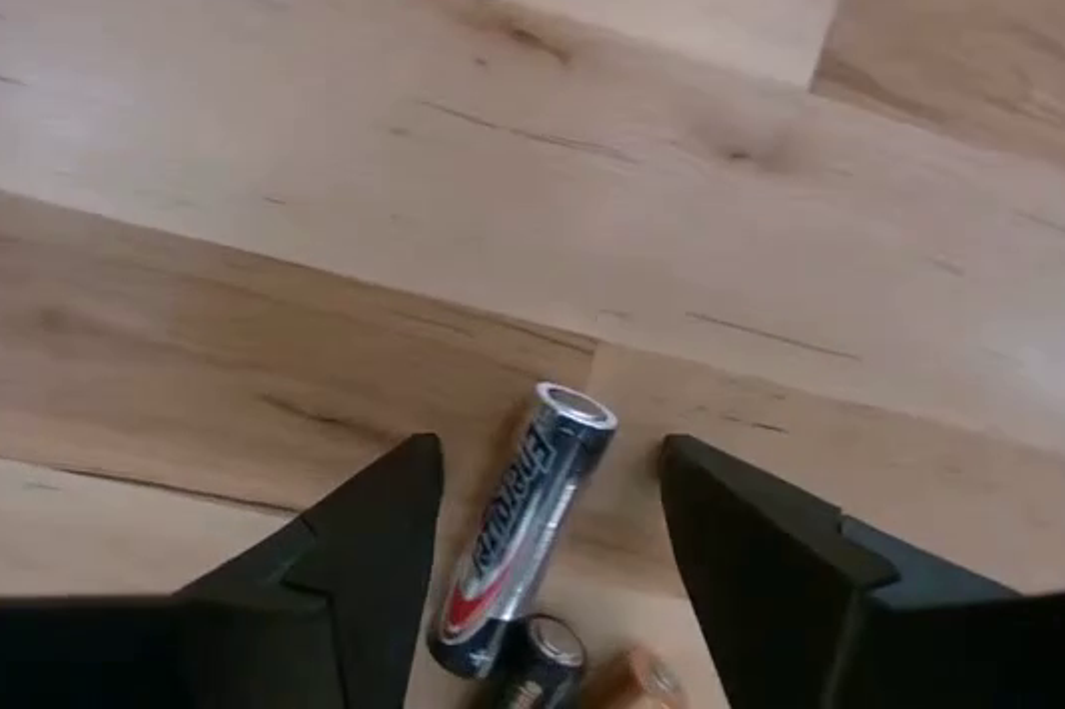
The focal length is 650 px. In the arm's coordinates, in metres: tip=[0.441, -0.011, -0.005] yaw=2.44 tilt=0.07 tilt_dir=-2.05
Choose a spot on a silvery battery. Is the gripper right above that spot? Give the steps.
Silvery battery: pixel (522, 528)
Spot straight below the gripper: (561, 462)
Gap right in the image: about -0.007 m
Gap up in the image: about -0.006 m
Image right, in the arm's axes = (cos(yaw), sin(yaw)) = (cos(2.44), sin(2.44)) = (-0.764, 0.645)
Image up, in the arm's axes = (-sin(yaw), cos(yaw)) = (-0.645, -0.764)
Move = gap right * image right + gap up * image up = -0.007 * (-0.764, 0.645) + (-0.006) * (-0.645, -0.764) = (0.009, 0.000) m
New position = tip + move = (0.441, -0.011) + (0.009, 0.000) = (0.450, -0.011) m
Distance to move = sqrt(0.009^2 + 0.000^2) = 0.009 m
Lined up (within 0.02 m)? 0.009 < 0.02, so yes
